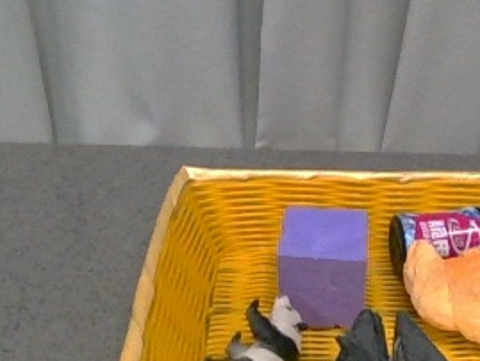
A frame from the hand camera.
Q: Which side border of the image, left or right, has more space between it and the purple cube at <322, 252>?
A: Left
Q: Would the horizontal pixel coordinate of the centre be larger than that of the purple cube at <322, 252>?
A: No
